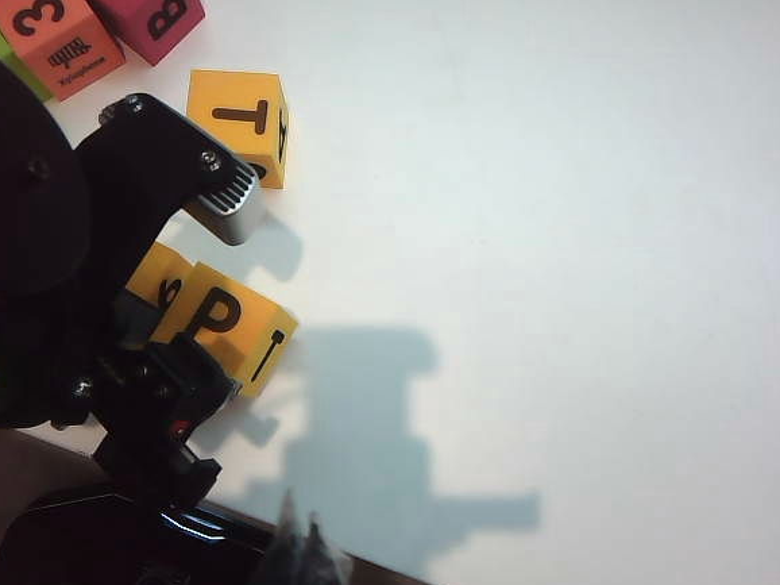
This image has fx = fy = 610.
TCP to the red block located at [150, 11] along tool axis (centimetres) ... 34
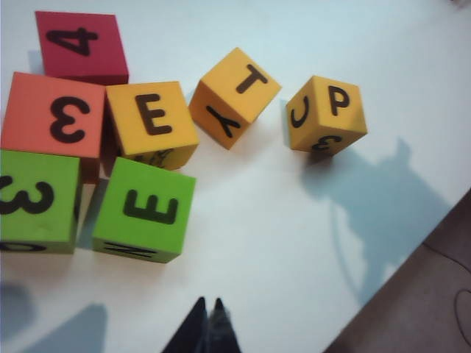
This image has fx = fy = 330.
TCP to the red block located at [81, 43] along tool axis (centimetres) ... 17
